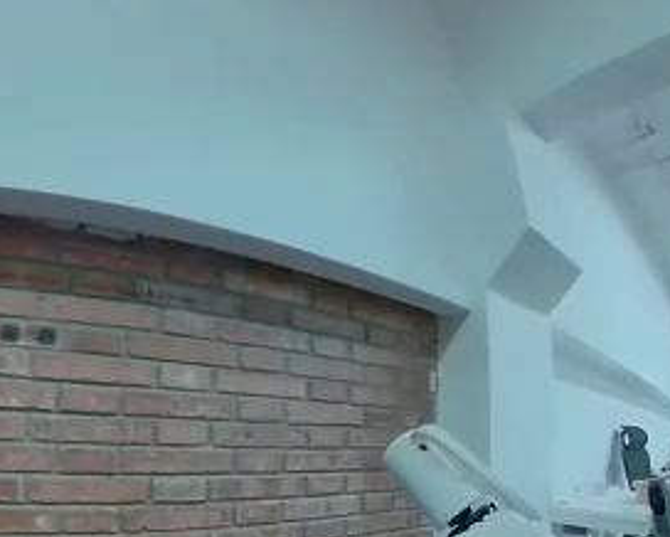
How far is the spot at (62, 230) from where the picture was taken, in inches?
28.1
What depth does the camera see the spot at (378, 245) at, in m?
0.999
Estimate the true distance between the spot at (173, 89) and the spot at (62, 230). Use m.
0.389
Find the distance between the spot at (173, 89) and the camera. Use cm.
82.6
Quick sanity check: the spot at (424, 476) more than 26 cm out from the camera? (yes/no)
No.
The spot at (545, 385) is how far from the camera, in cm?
118.4
